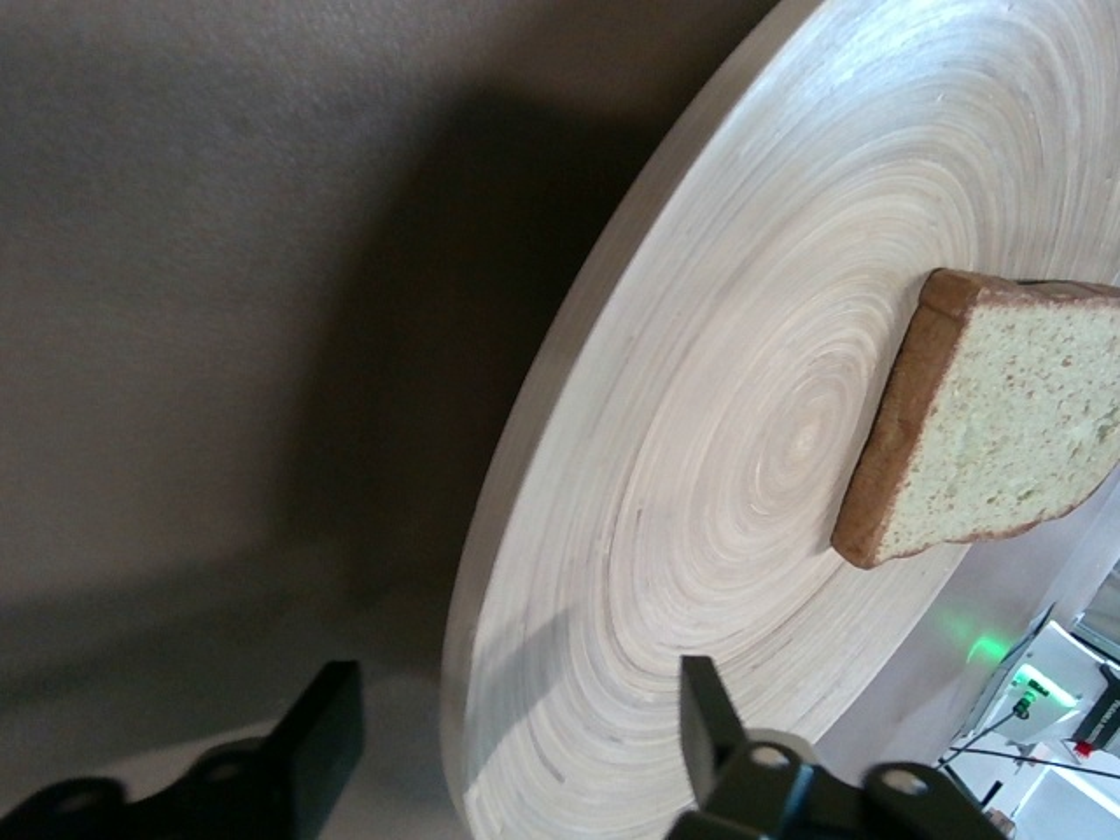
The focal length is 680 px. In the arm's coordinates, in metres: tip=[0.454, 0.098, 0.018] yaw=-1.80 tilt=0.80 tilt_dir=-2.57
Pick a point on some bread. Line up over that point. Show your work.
Bread: at (998, 422)
Going straight down, the gripper lands at: (522, 684)
Gap right in the picture ≈ 0.204 m
Gap up in the picture ≈ -0.001 m
Picture right, in the arm's axes = (cos(yaw), sin(yaw)) = (cos(-1.80), sin(-1.80)) = (-0.227, -0.974)
Picture up, in the arm's axes = (-sin(yaw), cos(yaw)) = (0.974, -0.227)
Move = gap right × picture right + gap up × picture up = 0.204 × (-0.227, -0.974) + (-0.001) × (0.974, -0.227) = (-0.047, -0.198) m
Target = tip + move = (0.454, 0.098) + (-0.047, -0.198) = (0.407, -0.100) m
Distance to move = √((-0.047)² + (-0.198)²) = 0.204 m
Lined up to begin with (within 0.02 m)? 0.204 ≥ 0.02, so no
